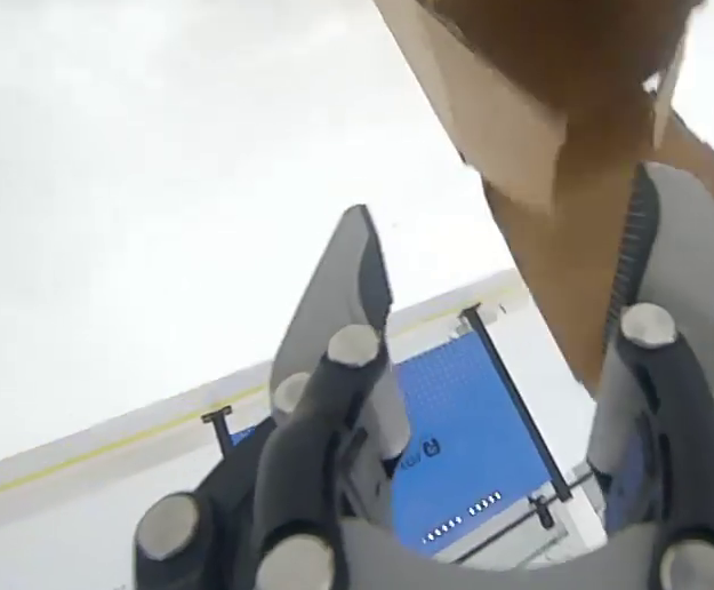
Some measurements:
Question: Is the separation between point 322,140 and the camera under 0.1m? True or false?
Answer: false

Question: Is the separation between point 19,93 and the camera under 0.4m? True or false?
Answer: true

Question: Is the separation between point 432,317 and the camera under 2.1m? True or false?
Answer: false

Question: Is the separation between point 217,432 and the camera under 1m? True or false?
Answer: false

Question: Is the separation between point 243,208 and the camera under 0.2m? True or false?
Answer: false

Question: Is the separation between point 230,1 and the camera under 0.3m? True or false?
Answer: true

